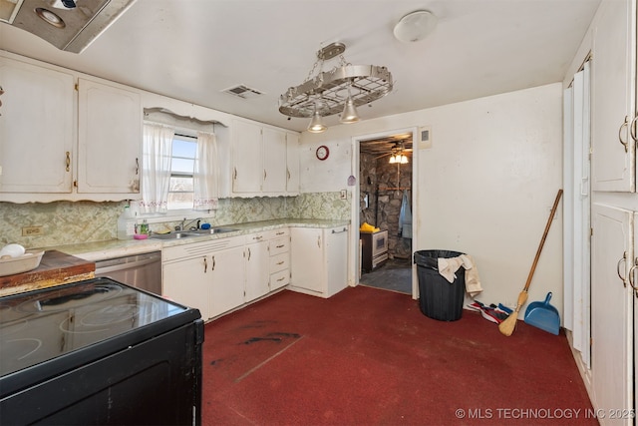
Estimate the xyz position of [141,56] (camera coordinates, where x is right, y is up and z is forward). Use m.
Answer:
(-1.30, 1.14, 2.09)

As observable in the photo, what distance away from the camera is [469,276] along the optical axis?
299 centimetres

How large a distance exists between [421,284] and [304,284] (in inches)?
58.8

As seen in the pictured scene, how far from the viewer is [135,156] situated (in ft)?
8.57

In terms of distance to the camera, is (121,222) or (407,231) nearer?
(121,222)

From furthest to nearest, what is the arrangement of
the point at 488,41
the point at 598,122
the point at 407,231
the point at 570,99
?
the point at 407,231
the point at 570,99
the point at 488,41
the point at 598,122

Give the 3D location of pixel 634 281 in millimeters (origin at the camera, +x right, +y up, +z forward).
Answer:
(1184, -258, 1073)

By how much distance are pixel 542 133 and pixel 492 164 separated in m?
0.49

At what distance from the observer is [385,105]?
3262mm

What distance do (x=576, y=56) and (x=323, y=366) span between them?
9.82 feet

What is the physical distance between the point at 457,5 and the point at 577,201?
1659mm

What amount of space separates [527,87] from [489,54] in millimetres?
983

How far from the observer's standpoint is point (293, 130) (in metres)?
4.40

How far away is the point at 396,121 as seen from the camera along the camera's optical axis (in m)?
3.62

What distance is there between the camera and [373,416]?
1670 millimetres

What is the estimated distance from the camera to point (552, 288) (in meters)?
2.75

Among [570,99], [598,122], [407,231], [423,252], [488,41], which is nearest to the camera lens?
[598,122]

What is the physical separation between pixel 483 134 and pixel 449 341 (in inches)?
84.0

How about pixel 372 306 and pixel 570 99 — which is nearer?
pixel 570 99

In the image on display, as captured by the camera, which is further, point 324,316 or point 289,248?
point 289,248

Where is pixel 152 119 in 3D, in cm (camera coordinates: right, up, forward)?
(-176, 99, 302)

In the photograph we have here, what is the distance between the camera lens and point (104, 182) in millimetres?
2422

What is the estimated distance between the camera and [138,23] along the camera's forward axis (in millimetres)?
1722
